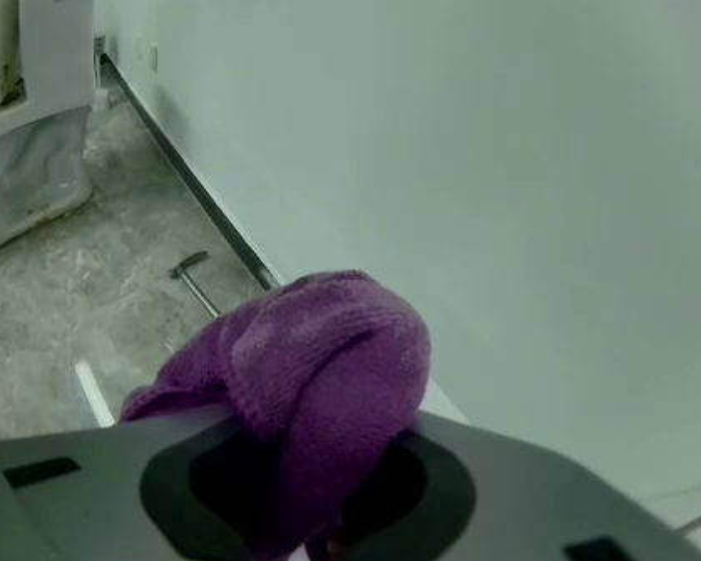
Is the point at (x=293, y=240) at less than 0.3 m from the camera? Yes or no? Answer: No
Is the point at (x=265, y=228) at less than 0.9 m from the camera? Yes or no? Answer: Yes
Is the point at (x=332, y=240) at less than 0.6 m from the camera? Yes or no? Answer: Yes
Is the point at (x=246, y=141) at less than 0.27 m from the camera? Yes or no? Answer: No
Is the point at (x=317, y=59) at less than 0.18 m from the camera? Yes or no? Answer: No
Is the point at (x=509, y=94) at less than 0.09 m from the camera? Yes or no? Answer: No
